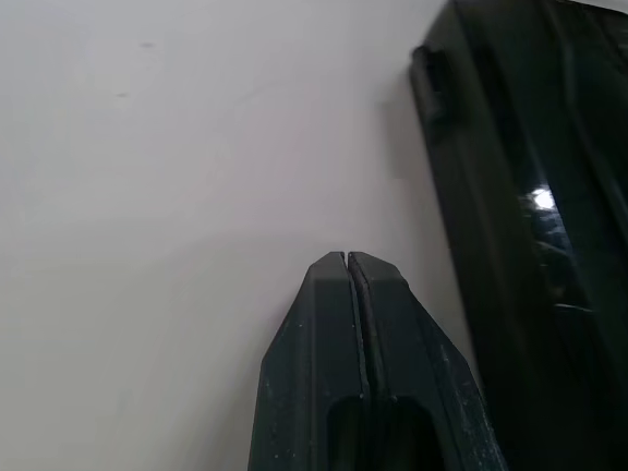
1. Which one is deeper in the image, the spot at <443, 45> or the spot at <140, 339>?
the spot at <443, 45>
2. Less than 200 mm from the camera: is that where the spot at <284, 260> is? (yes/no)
yes
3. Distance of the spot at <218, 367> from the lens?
Maybe 89 mm.
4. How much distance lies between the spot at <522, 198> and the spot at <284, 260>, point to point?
Best guess: 54 mm.
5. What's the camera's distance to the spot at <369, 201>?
Estimated at 117 mm.
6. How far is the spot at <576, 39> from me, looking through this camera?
Close to 121 mm.
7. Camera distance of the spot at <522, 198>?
Somewhere near 90 mm.
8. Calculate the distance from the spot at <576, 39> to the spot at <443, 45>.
Close to 36 mm.
